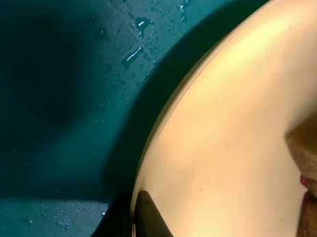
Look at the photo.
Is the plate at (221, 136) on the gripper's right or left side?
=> Right.
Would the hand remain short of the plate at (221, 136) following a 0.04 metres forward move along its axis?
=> Nope.
